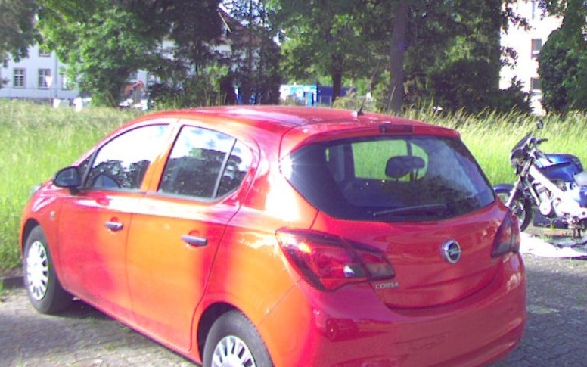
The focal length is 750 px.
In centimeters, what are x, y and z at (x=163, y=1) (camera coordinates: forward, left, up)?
(5469, 953, 1283)

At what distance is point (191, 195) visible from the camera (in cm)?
396

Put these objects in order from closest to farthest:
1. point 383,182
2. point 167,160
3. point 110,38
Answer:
point 383,182 < point 167,160 < point 110,38

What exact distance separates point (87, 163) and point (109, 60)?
149ft

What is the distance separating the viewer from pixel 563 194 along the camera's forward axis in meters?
7.90

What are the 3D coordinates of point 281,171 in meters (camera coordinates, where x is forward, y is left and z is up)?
(3.45, 0.05, 0.06)

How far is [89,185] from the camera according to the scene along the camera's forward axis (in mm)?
4884

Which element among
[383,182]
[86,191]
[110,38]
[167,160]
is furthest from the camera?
[110,38]

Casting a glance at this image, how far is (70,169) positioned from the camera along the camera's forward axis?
16.3 ft

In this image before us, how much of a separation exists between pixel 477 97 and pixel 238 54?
63.1ft

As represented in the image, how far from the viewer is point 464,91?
35.3 meters

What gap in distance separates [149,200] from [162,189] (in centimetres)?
9

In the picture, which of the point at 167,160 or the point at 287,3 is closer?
the point at 167,160

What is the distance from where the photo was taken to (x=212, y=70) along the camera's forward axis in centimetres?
4788

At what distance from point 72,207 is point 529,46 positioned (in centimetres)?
6872

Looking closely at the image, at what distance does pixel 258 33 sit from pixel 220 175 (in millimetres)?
46799

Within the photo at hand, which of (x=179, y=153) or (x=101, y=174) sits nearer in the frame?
(x=179, y=153)

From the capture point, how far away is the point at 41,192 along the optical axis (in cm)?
544

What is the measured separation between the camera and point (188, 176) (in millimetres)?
4218

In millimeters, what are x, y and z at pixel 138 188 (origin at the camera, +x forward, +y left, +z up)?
(4378, 884, -20)

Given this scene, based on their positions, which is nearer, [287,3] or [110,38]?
[287,3]

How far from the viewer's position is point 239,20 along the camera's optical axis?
166 feet

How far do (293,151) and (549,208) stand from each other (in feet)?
17.6
